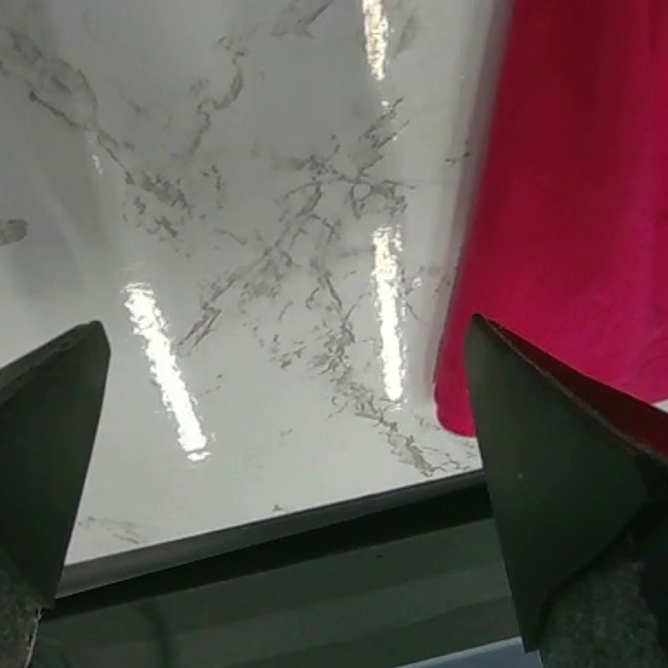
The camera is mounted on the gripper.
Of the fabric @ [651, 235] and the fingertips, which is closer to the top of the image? The fabric @ [651, 235].
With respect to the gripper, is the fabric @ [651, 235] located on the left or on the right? Right.
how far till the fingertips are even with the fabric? Roughly 3.0 centimeters.
